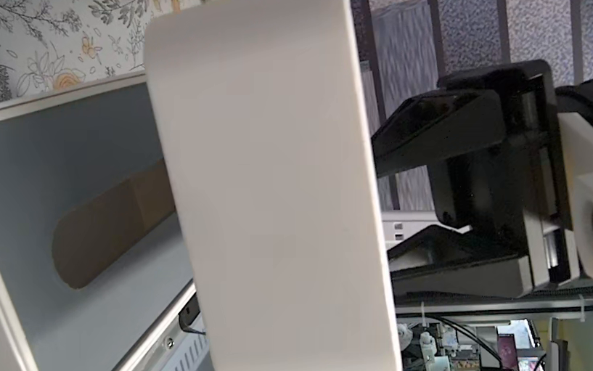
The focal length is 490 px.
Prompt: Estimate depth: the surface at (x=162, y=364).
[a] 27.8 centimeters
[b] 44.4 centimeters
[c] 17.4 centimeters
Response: [b] 44.4 centimeters

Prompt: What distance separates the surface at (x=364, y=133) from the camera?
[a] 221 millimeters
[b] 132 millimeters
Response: [b] 132 millimeters

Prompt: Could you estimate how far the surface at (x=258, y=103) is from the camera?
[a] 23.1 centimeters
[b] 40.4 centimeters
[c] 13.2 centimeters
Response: [c] 13.2 centimeters

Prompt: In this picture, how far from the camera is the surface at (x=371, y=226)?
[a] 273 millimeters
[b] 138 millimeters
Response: [b] 138 millimeters

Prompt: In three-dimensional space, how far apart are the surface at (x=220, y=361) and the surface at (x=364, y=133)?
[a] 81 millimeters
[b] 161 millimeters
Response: [a] 81 millimeters

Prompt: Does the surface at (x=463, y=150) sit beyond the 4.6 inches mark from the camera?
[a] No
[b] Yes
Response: [b] Yes

